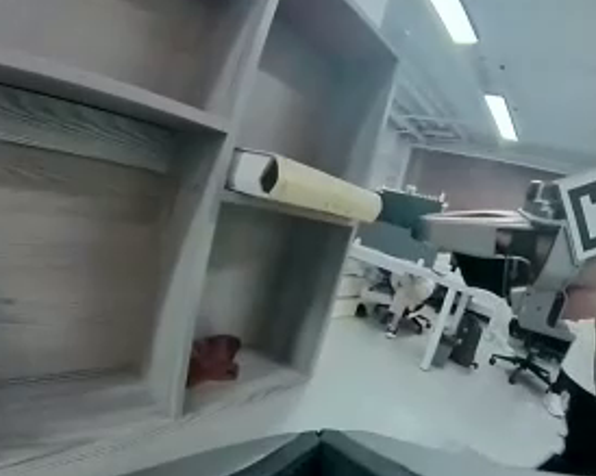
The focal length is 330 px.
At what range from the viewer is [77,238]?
1.157 ft

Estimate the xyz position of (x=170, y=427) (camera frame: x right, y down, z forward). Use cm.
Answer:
(-15.4, 22.1, 34.2)

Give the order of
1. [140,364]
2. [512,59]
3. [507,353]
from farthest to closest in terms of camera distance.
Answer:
[507,353], [512,59], [140,364]

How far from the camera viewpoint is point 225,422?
37.6 centimetres

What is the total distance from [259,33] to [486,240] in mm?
292

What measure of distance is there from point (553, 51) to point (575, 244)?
3.18 metres

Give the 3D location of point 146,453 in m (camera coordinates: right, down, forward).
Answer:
(-0.164, 0.224, 0.292)

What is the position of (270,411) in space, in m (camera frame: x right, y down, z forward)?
(-0.041, 0.242, 0.421)

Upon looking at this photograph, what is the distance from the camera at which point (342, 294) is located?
10.455 ft

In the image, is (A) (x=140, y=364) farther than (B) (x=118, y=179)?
Yes

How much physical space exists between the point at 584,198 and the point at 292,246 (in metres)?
0.46

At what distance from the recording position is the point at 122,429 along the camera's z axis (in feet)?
1.03

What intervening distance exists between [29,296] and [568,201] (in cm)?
54.3

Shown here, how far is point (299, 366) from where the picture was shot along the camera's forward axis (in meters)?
0.56

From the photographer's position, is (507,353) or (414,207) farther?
(507,353)

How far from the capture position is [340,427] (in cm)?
41.8

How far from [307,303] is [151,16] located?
1.569 feet

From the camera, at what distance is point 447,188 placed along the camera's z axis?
15.650 feet

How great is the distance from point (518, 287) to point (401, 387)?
206.7 cm

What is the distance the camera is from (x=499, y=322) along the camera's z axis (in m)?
3.33

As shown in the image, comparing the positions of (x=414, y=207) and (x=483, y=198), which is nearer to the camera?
(x=414, y=207)

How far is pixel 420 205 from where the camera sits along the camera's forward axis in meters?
2.62

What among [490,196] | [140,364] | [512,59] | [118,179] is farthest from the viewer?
[490,196]
